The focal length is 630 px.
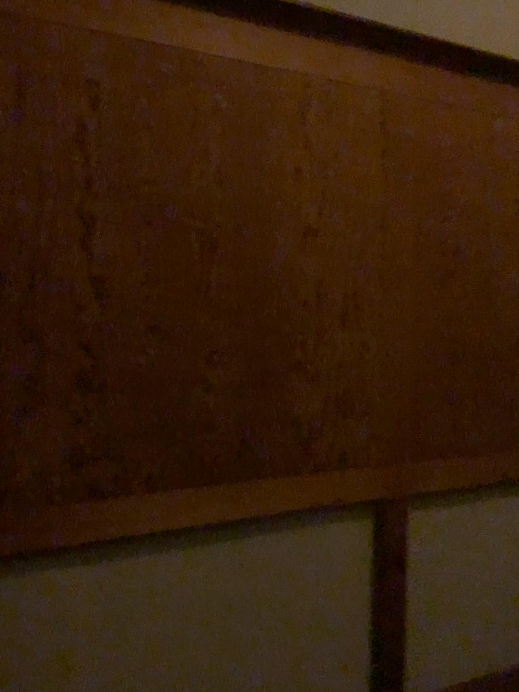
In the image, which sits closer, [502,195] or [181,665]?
[181,665]

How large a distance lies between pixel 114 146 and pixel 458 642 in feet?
6.31

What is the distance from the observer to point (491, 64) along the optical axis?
6.64ft

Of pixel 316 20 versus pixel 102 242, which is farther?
pixel 316 20

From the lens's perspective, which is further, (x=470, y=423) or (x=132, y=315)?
(x=470, y=423)

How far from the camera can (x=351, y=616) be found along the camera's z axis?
6.33ft

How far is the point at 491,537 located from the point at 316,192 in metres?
1.36

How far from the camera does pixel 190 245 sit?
1.60m

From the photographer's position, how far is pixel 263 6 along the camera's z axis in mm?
1651

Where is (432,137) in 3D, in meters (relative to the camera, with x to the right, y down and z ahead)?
(0.55, -0.66, 1.96)

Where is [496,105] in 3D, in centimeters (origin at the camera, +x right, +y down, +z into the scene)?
(79, -80, 207)

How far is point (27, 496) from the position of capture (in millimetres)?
1445

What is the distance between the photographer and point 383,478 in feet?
6.35

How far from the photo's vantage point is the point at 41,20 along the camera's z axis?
4.62 feet

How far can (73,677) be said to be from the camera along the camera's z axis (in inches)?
60.7

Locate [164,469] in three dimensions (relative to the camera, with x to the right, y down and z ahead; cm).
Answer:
(-24, 32, 160)

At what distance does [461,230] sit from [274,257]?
2.31 feet

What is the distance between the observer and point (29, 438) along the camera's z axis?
4.72 ft

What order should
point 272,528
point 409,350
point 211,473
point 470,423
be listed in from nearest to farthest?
point 211,473, point 272,528, point 409,350, point 470,423

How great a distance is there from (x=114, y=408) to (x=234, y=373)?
0.33 m

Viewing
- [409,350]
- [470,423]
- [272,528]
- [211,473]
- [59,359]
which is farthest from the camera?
[470,423]

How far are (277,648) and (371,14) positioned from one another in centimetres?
189

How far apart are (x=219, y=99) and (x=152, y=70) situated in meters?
0.19
